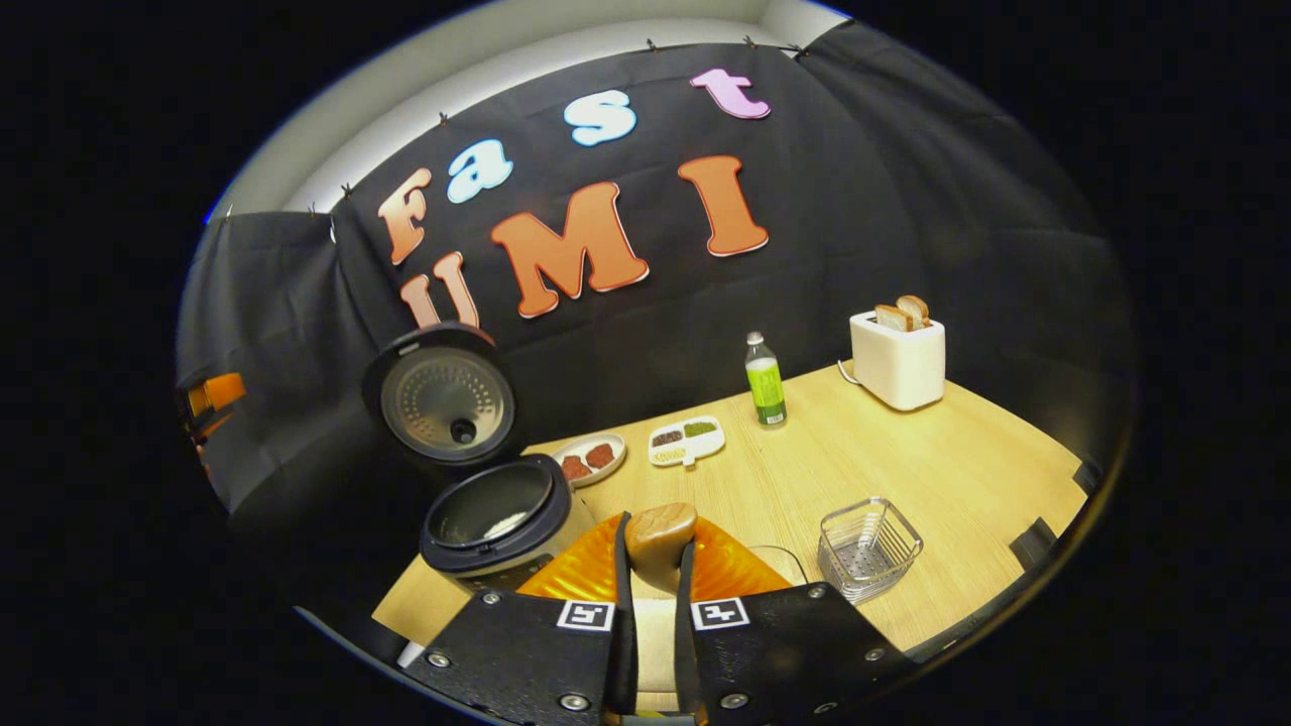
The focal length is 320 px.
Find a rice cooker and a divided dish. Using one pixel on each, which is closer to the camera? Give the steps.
Rice cooker: at (494, 522), depth ≈ 43.0 cm
Divided dish: at (687, 441), depth ≈ 67.8 cm
Comparison: 43.0 < 67.8
Closer to the camera: rice cooker
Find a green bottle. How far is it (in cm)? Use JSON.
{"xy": [765, 381], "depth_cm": 59.2}
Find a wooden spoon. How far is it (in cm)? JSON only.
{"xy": [659, 533], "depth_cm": 10.4}
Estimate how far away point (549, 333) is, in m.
0.865
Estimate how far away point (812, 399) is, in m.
0.677
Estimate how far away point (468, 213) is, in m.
0.749
